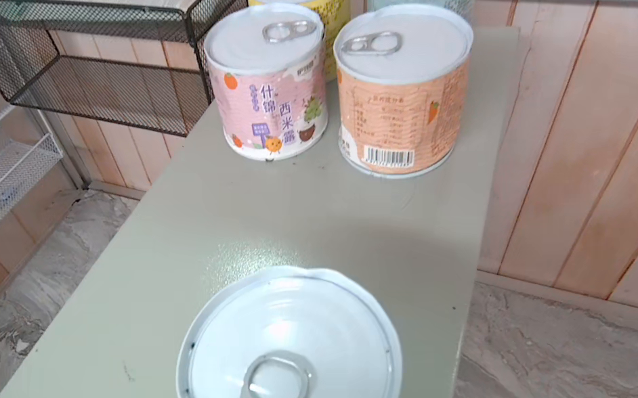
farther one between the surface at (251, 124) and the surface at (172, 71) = The surface at (172, 71)
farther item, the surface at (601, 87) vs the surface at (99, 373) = The surface at (601, 87)
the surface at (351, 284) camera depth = 165 mm
